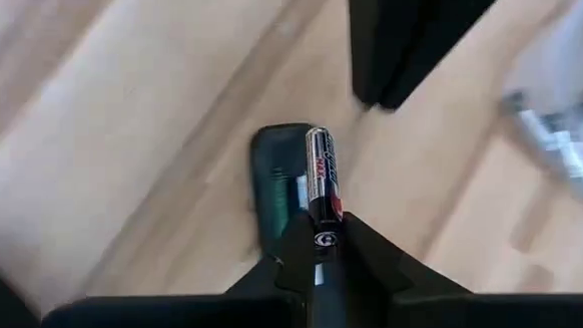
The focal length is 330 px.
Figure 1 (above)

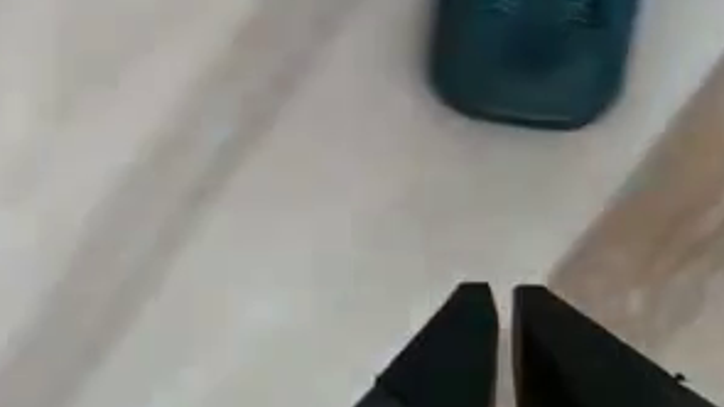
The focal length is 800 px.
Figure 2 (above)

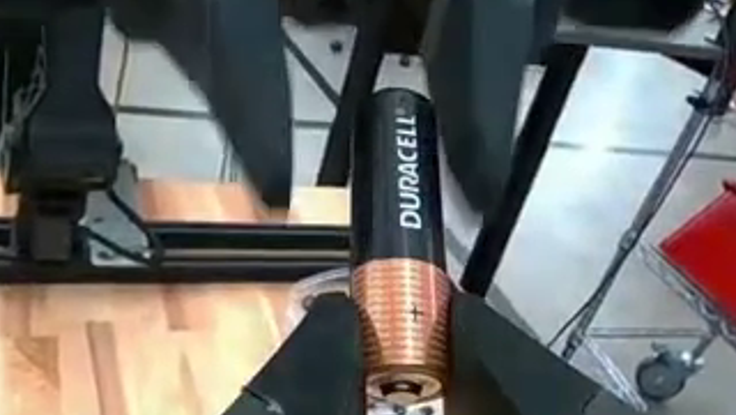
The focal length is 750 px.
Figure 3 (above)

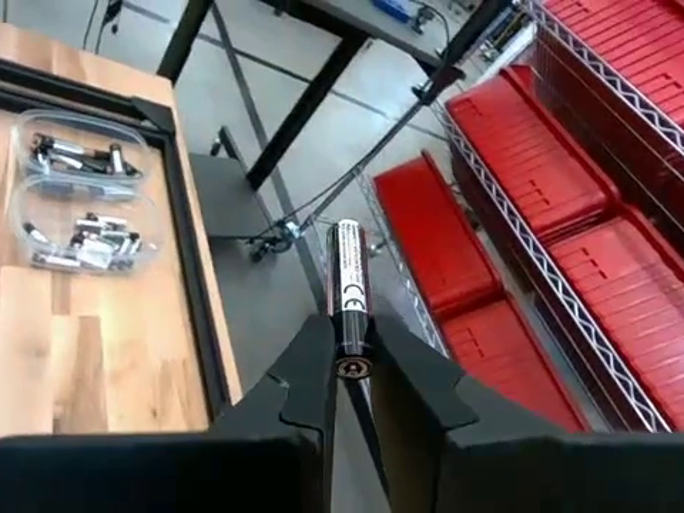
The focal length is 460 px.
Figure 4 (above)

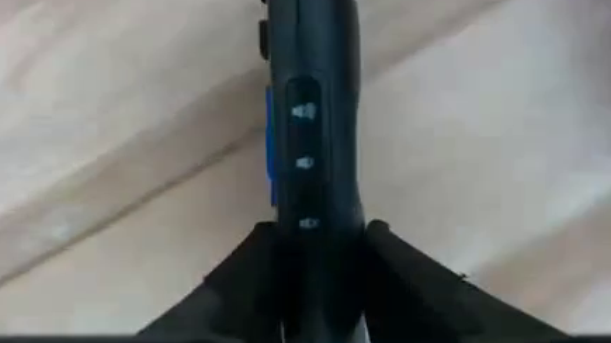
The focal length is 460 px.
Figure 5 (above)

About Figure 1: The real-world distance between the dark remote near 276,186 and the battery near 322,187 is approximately 7.6 centimetres.
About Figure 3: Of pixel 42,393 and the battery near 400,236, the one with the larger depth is pixel 42,393.
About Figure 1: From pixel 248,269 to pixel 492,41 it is 20.4 centimetres.
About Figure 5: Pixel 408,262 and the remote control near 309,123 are 3.3 centimetres apart.
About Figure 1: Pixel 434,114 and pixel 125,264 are 18.9 centimetres apart.
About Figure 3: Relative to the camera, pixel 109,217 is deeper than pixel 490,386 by 58.2 centimetres.
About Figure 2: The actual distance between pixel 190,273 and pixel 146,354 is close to 2.4 centimetres.
